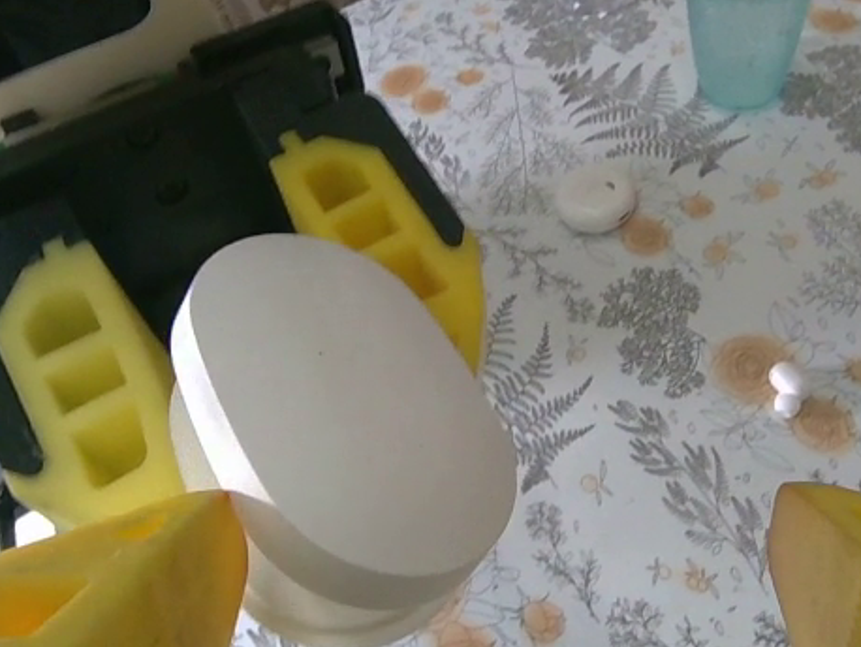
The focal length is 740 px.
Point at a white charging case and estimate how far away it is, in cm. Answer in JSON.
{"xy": [326, 405], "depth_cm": 9.5}
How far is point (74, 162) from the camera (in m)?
0.14
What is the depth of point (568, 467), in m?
0.36
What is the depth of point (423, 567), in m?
0.10
